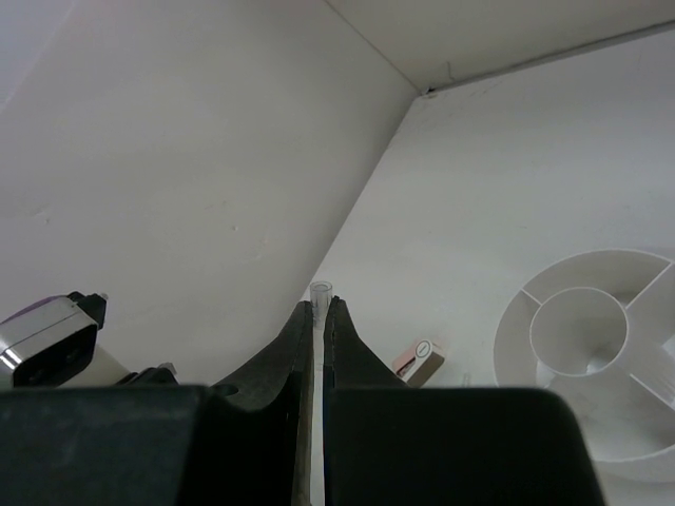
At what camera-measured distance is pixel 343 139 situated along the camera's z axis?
825 millimetres

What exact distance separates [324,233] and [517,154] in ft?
1.306

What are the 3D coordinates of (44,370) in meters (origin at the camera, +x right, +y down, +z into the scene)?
(-0.141, 0.055, 0.197)

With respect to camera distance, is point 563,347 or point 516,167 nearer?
point 563,347

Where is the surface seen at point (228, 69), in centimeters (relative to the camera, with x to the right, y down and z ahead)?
(-19.1, -32.2, 71.2)

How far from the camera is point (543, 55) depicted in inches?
24.13

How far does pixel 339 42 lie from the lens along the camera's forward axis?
2.606 ft

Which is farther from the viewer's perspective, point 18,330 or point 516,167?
point 516,167

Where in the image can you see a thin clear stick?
[319,290]

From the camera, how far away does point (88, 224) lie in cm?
65.1

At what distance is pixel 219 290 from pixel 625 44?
0.700m

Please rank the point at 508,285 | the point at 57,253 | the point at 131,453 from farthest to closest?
the point at 57,253, the point at 508,285, the point at 131,453

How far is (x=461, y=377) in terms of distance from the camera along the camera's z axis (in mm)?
451

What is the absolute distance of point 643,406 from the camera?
0.264 m

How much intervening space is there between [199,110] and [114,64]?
138 mm

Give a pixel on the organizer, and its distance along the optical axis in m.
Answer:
[559, 276], 0.328 m

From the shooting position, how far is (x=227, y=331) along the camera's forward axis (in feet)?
2.543

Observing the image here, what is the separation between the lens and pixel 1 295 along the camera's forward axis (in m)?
0.614

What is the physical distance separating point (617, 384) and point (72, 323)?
311 millimetres
